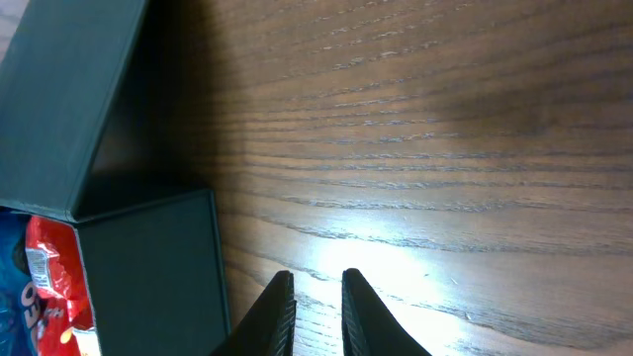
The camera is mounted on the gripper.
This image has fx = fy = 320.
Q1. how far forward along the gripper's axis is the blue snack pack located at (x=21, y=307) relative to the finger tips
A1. It's 0.092 m.

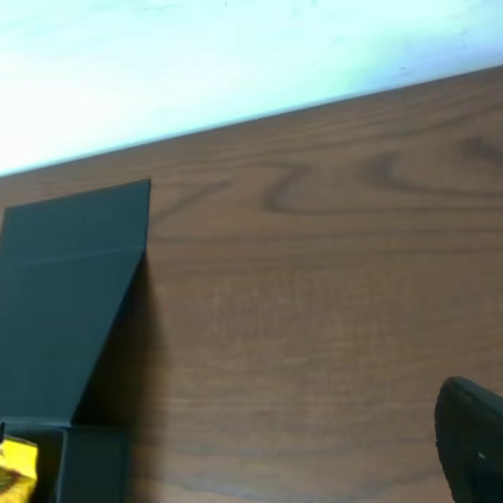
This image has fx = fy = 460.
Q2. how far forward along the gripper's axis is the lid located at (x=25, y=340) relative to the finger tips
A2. It's 0.259 m.

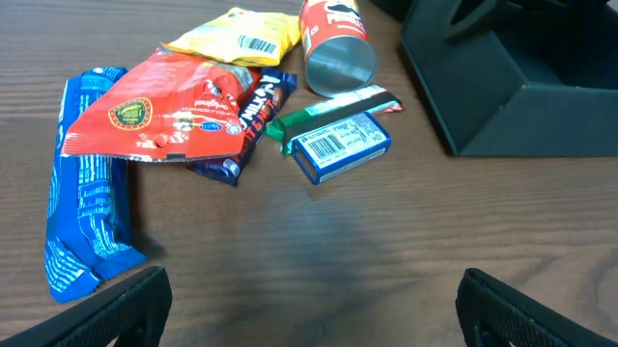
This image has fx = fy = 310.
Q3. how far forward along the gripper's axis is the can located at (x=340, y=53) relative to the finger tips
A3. It's 0.231 m.

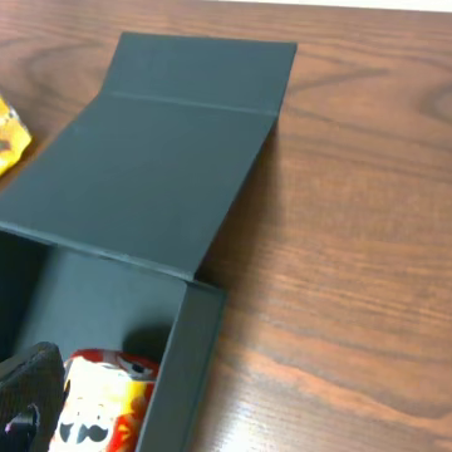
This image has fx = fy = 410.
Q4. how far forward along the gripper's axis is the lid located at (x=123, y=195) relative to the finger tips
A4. It's 0.236 m.

